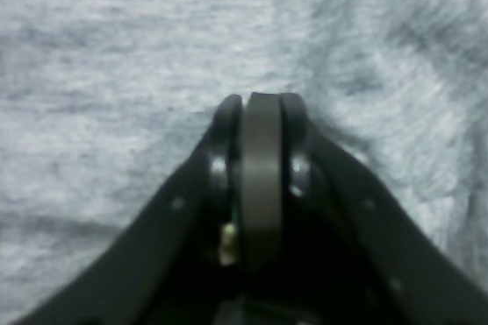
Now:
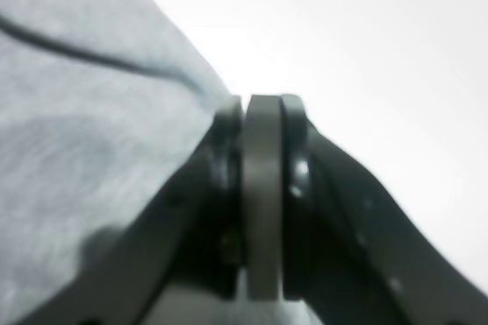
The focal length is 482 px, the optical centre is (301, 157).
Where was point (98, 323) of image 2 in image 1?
on the gripper
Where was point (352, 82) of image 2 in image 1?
out of view
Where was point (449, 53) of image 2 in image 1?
out of view
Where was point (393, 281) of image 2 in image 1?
on the gripper
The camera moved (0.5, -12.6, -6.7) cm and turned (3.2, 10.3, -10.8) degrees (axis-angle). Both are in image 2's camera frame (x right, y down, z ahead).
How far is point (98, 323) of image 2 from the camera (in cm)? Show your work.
In image 1: it moves with the camera, so can't triangulate
Depth: about 5.9 cm
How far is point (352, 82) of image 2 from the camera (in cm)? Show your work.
In image 1: out of view, so can't triangulate
Depth: about 19.5 cm
